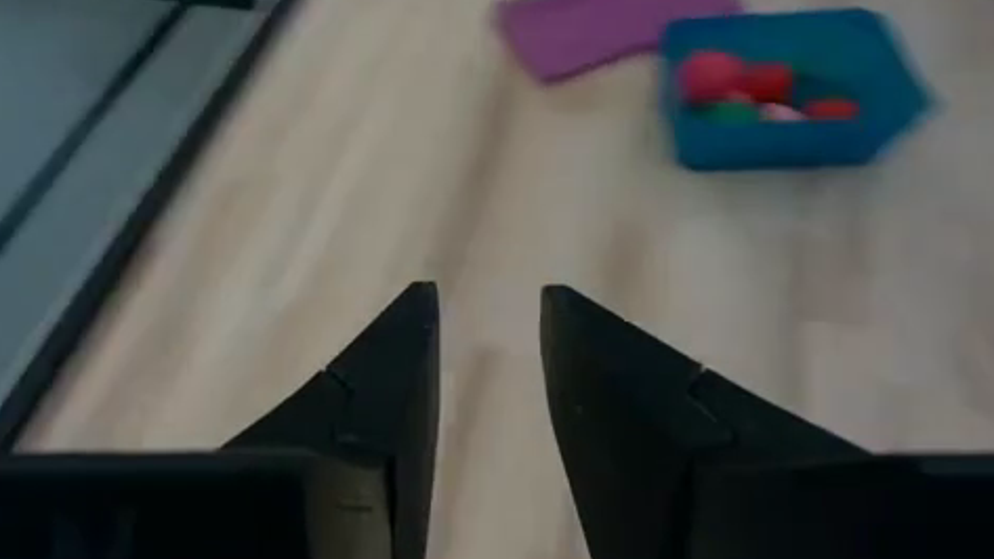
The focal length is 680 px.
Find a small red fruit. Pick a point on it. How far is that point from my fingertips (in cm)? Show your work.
Where the fingertips would meet: pixel (490, 321), depth ≈ 11.0 cm
Small red fruit: pixel (709, 72), depth ≈ 59.5 cm
Ahead = object depth - fingertip depth = 59.5 - 11.0 = 48.5 cm
Right of the fingertips ≈ 23.7 cm
Down from the fingertips ≈ -13.3 cm
Total distance = sqrt(ahead^2 + right^2 + down^2) = sqrt(48.5^2 + 23.7^2 + (-13.3)^2) = 55.6 cm
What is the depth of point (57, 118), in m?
1.939
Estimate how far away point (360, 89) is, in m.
0.690
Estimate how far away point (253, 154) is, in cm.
64.8
